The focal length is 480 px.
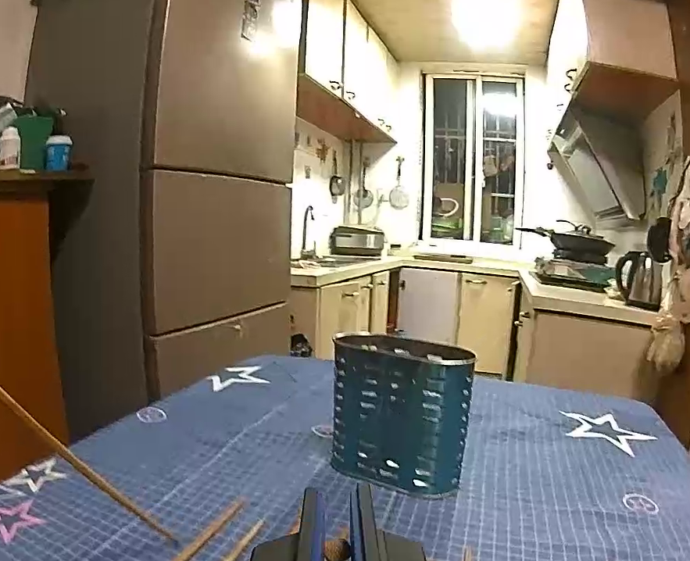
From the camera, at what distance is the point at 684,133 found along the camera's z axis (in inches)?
52.00

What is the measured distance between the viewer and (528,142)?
11.109 feet

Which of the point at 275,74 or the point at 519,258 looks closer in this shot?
the point at 275,74

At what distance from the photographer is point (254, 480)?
45.7cm

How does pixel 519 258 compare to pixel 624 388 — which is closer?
pixel 624 388

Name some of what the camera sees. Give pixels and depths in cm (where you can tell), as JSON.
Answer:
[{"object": "chopstick", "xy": [76, 462]}, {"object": "holder", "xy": [402, 419], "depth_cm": 44.6}]

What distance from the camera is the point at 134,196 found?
37.07 inches

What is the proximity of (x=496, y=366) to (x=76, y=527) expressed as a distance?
118.00 inches

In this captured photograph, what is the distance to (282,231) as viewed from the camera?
1.385 m

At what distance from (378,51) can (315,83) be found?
109.3 centimetres

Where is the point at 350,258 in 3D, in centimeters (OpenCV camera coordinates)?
(3.4, -13.8, 296.6)

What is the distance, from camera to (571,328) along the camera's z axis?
154.1 cm

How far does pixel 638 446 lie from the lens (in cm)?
54.7

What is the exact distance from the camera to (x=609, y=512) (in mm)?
389

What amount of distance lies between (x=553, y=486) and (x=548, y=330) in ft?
4.006

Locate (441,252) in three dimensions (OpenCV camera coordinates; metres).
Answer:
(0.699, -0.213, 3.457)

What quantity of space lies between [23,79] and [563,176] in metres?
3.226

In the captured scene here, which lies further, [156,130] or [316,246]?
[316,246]
